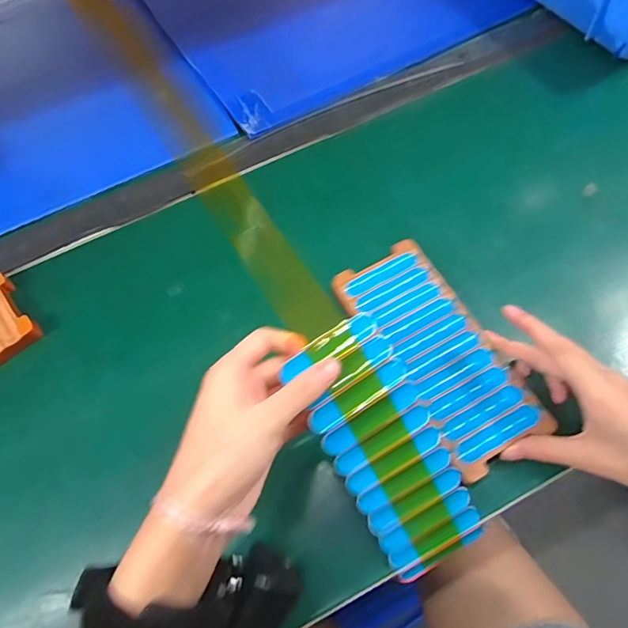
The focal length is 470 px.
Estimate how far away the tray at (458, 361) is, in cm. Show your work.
Endpoints: (347, 269), (487, 473)
Actual span ≈ 18.1 cm
Span in pixels = √((487 − 347)² + (473 − 269)²) = 247 px
Depth = focal length × actual span / span in pixels = 470 × 18.1 / 247 = 34.4 cm
